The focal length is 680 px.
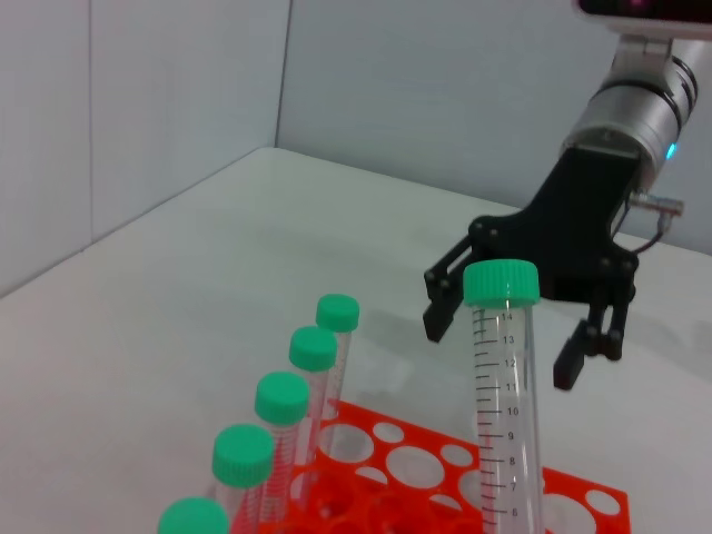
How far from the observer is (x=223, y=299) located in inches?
21.13

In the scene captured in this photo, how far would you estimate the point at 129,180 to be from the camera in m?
0.605

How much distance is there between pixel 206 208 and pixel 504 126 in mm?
375

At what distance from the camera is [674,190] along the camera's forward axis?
794 mm

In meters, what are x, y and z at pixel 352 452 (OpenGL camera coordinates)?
(0.002, -0.100, -0.373)

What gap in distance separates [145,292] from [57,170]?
0.110 metres

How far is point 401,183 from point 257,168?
18.1cm

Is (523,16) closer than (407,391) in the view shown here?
No

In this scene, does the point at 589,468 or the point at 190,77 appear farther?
the point at 190,77

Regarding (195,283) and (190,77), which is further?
(190,77)

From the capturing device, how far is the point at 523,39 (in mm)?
777

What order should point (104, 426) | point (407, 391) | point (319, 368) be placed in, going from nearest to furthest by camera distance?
point (319, 368) < point (104, 426) < point (407, 391)

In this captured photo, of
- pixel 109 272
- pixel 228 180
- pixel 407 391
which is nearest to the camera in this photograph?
pixel 407 391

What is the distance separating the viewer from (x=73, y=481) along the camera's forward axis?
14.04 inches

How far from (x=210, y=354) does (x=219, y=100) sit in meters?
0.350

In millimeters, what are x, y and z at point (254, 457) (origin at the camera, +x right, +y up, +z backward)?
(-32, -63, -230)

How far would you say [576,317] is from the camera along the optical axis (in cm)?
61.4

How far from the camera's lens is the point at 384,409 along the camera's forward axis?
1.480 feet

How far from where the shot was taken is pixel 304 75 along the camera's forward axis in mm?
863

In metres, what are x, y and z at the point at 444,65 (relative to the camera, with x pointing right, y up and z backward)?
(0.114, 0.245, -0.811)

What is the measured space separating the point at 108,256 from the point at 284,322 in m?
0.164

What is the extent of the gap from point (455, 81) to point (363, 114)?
122 millimetres

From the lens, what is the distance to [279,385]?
0.264m
